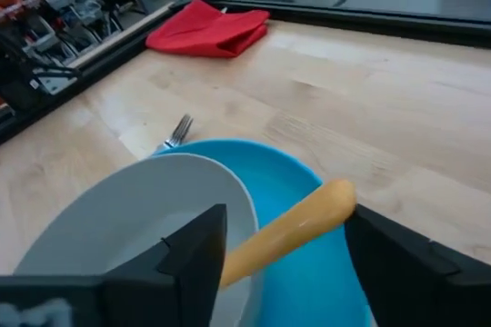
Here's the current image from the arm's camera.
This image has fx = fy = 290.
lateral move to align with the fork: 3.7 inches to the left.
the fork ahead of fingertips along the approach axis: 8.6 inches.
